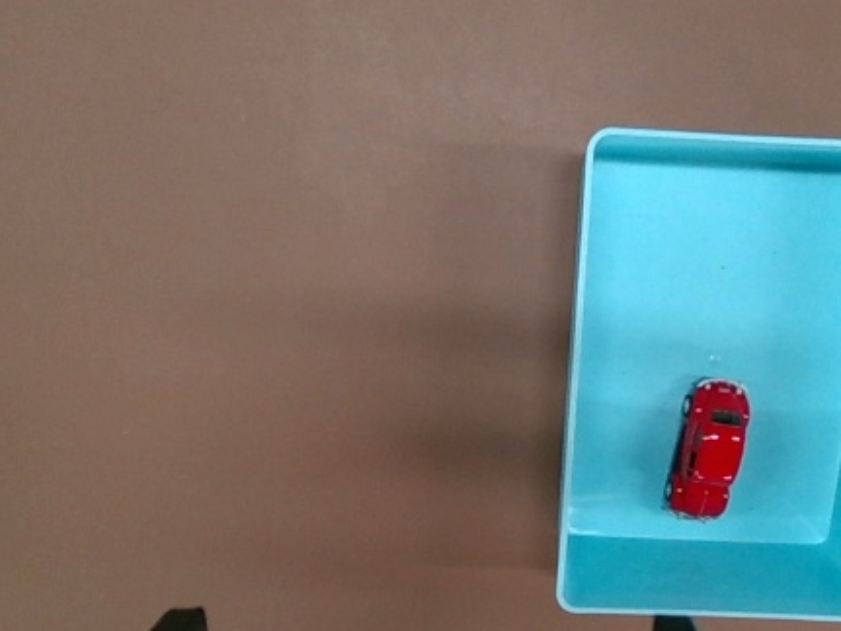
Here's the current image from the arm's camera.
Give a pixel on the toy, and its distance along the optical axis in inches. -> (711, 448), 21.8 inches
